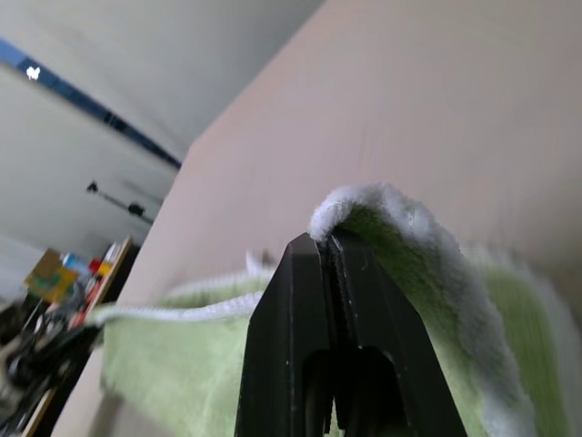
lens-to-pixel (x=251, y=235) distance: 35 cm
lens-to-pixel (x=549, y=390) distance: 10 cm
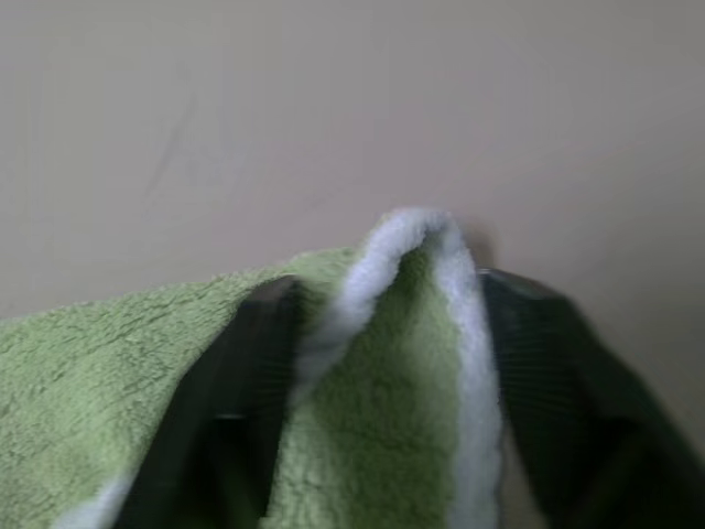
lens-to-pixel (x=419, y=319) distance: 10 cm
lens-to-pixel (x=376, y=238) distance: 9 cm
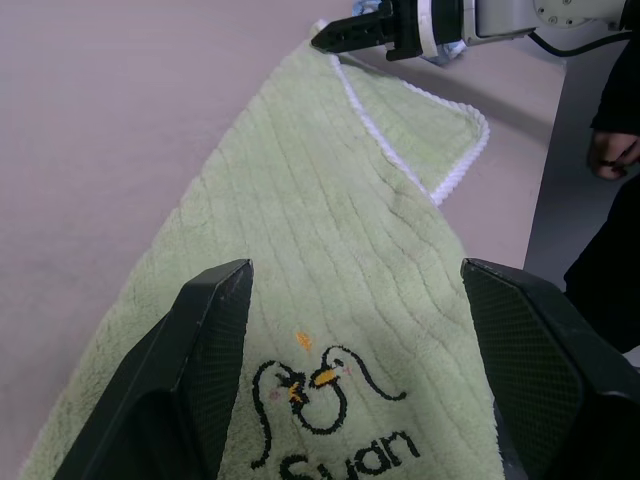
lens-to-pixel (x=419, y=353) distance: 16 cm
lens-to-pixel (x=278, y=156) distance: 25 cm
